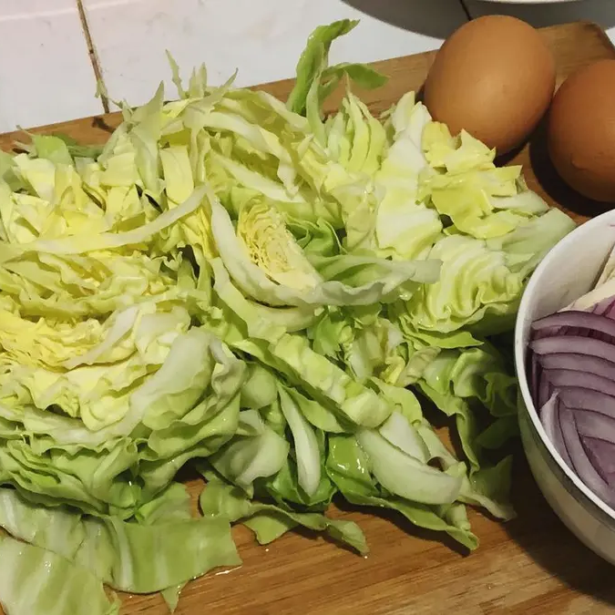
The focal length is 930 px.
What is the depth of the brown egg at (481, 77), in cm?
31.0
